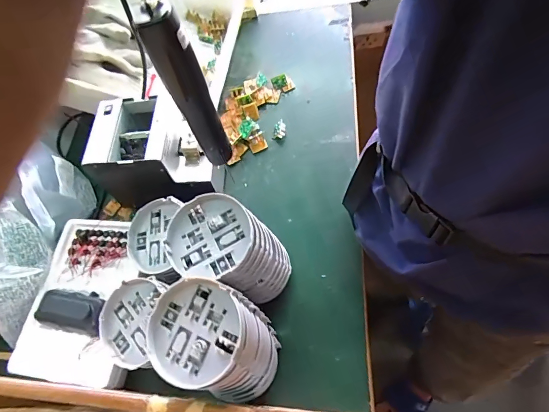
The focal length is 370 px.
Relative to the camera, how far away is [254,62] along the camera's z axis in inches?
31.74

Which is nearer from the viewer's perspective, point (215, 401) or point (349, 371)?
point (215, 401)

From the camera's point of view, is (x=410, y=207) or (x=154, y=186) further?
(x=154, y=186)

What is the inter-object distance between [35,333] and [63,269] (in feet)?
0.331

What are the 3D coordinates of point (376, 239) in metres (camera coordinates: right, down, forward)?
(0.130, 0.043, 0.483)

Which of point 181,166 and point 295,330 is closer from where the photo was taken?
point 295,330

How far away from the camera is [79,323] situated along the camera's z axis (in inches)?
19.60

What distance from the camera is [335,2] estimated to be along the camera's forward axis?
0.812 metres

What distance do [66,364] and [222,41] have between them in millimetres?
664

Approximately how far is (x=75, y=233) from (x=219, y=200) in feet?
1.004

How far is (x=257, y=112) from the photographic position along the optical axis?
71.6 cm

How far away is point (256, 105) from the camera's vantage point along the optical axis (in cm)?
71.3

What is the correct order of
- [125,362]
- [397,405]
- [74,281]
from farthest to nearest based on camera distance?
[397,405]
[74,281]
[125,362]

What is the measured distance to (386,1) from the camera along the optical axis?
83.0 centimetres

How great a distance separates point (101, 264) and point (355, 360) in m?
0.399

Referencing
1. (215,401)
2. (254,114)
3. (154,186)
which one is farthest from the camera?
(254,114)

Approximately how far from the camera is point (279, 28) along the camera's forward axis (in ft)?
2.689

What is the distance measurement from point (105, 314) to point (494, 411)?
1153mm

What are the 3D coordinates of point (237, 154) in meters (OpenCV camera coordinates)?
(-0.069, -0.094, 0.672)

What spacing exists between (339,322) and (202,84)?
1.197ft

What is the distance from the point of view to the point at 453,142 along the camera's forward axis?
0.274 metres

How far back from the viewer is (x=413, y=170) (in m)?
0.359

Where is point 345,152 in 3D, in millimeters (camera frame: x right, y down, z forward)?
(121, -93, 643)
